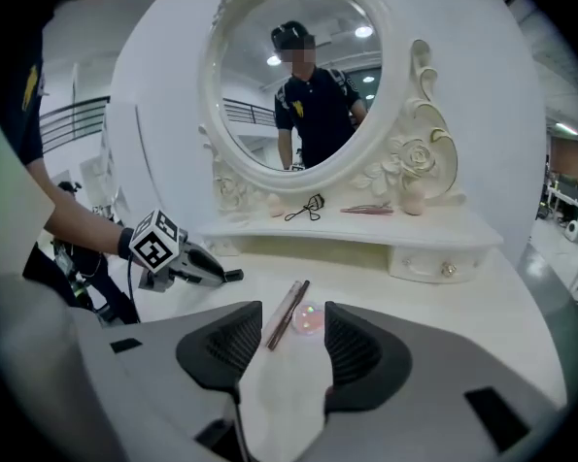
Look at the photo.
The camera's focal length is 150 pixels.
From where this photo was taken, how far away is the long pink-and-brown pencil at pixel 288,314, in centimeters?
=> ~20.8 cm
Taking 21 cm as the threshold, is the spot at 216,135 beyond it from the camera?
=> yes
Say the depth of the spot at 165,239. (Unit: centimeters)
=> ~20.7 cm
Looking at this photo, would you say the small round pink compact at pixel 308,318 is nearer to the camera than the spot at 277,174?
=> yes
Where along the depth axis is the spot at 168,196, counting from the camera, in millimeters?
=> ~840 mm
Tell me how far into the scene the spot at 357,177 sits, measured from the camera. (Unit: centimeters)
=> ~27.6 cm
